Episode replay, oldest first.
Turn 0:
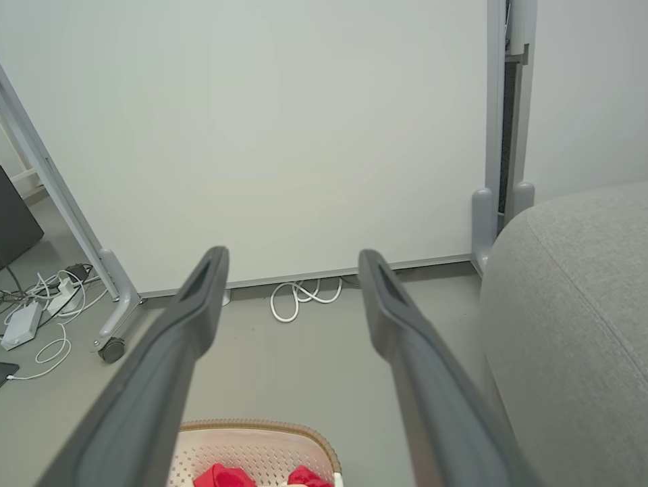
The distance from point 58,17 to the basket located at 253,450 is 85.9 cm.
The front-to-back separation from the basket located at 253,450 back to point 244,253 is 37.4 cm.
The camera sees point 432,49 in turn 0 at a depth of 58.8 cm.
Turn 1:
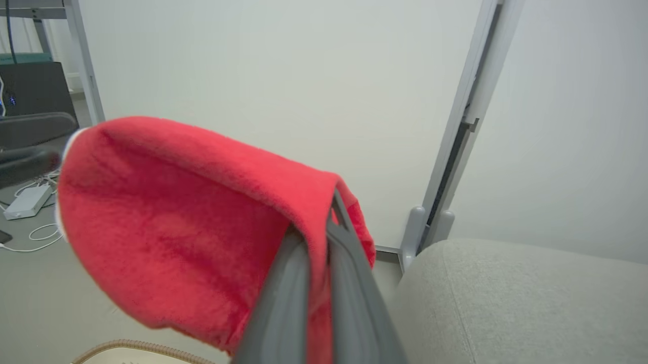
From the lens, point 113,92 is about 68.7 cm away.
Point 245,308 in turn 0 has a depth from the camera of 92.0 cm.
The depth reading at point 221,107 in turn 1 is 65.8 cm.
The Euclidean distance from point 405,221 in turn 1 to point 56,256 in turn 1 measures 108.4 cm.
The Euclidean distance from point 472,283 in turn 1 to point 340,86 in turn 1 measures 47.7 cm.
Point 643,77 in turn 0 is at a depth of 58.9 cm.
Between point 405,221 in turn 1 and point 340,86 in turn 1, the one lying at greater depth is point 405,221 in turn 1.
